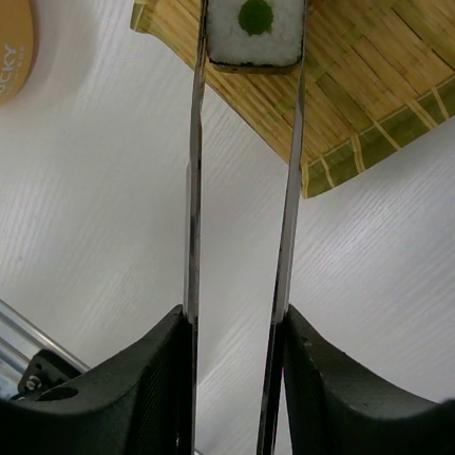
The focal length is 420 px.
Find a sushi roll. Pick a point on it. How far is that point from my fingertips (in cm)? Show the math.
Where the fingertips would meet: pixel (233, 313), depth ~ 14.9 cm
Sushi roll: pixel (256, 25), depth ~ 17.2 cm
Ahead = object depth - fingertip depth = 17.2 - 14.9 = 2.3 cm
Right of the fingertips ~ 0.9 cm
Down from the fingertips ~ -11.7 cm
Distance = sqrt(ahead**2 + right**2 + down**2) = sqrt(2.3**2 + 0.9**2 + (-11.7)**2) = 12.0 cm
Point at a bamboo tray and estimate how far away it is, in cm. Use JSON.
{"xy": [413, 84], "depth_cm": 18.0}
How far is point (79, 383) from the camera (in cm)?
8.0
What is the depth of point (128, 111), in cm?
25.3
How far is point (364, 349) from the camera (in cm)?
27.8
